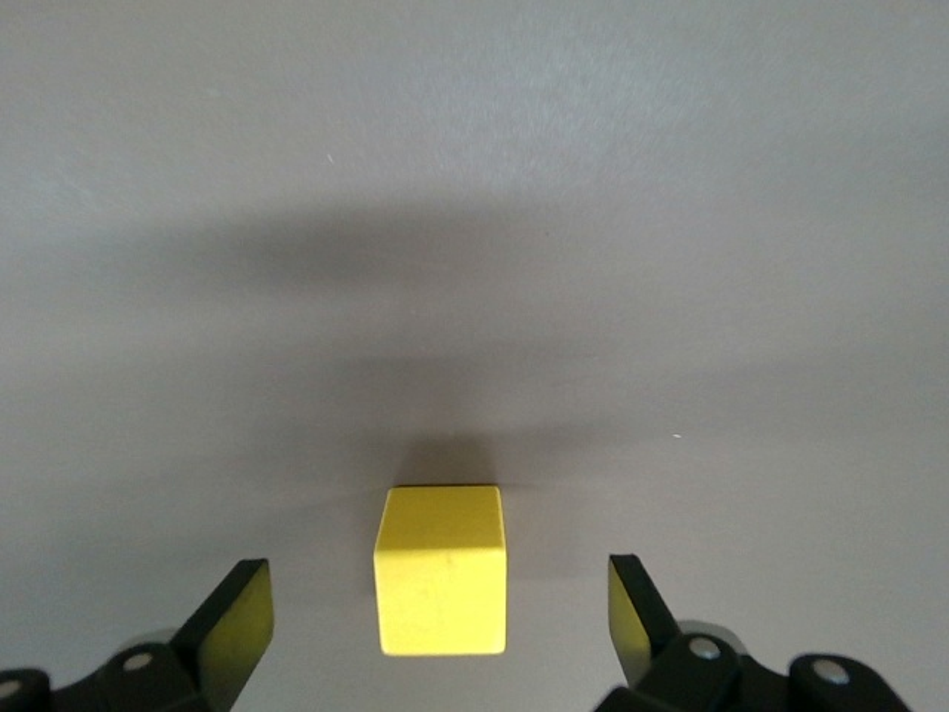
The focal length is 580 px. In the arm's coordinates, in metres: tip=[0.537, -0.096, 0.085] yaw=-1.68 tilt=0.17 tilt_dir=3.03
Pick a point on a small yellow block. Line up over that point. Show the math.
Small yellow block: at (439, 568)
Where the gripper would land: (450, 439)
Offset right in the picture ≈ -0.003 m
Offset up in the picture ≈ -0.029 m
Picture right, in the arm's axes = (cos(yaw), sin(yaw)) = (cos(-1.68), sin(-1.68)) = (-0.109, -0.994)
Picture up, in the arm's axes = (-sin(yaw), cos(yaw)) = (0.994, -0.109)
Move = offset right × picture right + offset up × picture up = -0.003 × (-0.109, -0.994) + (-0.029) × (0.994, -0.109) = (-0.028, 0.006) m
New position = tip + move = (0.537, -0.096) + (-0.028, 0.006) = (0.509, -0.090) m
Distance to move = √((-0.028)² + 0.006²) = 0.029 m
Lined up to begin with (within 0.02 m)? 0.029 ≥ 0.02, so no
